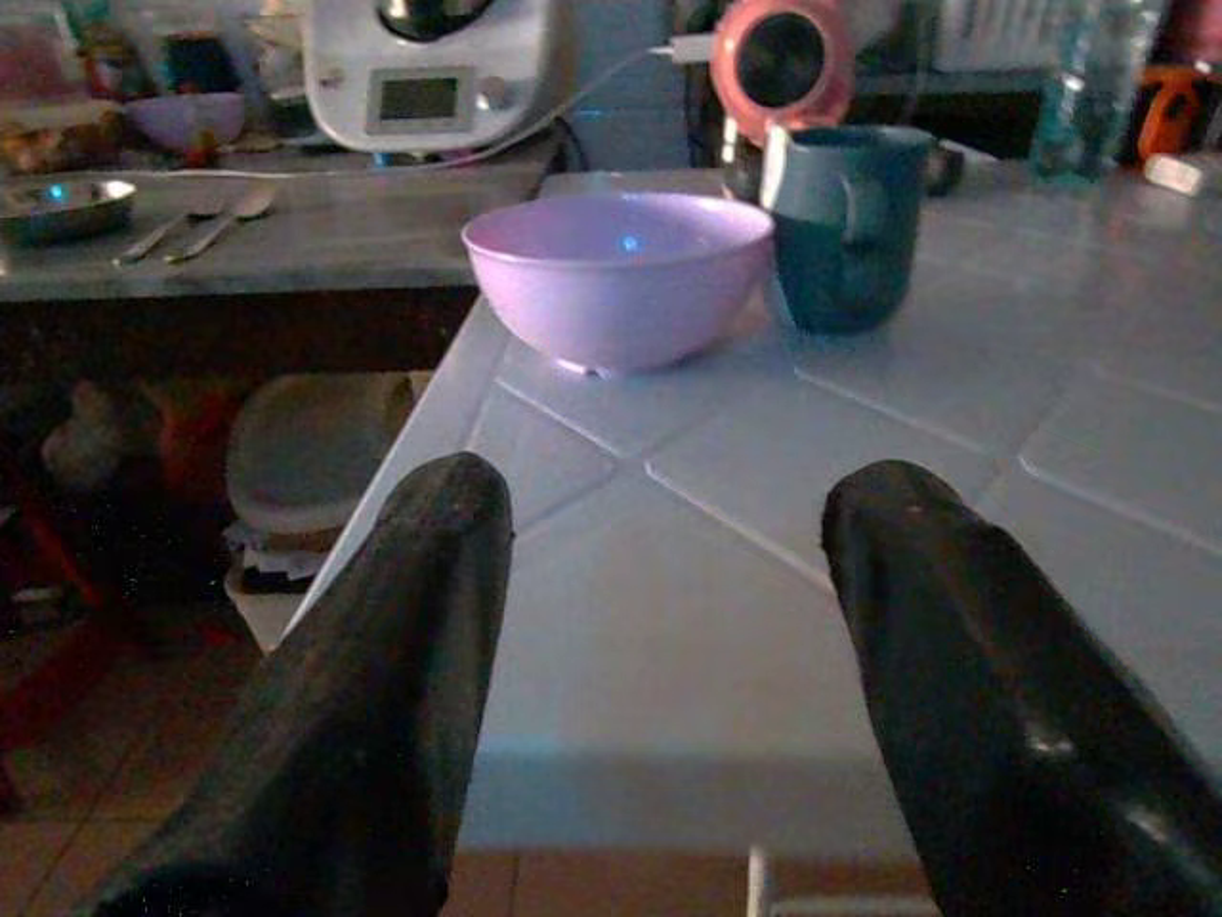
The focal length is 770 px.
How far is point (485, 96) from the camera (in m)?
0.796
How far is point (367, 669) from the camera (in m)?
0.061
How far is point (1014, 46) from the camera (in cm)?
80.3
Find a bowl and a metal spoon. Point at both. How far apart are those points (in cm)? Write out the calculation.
Bowl: at (608, 281), depth ~ 31.9 cm
Metal spoon: at (252, 205), depth ~ 74.4 cm
Difference across the image ~ 38.3 cm
Depth difference = 74.4 - 31.9 = 42.5 cm
Distance = sqrt(difference across the image**2 + depth difference**2) = sqrt(38.3**2 + 42.5**2) = 57.2 cm
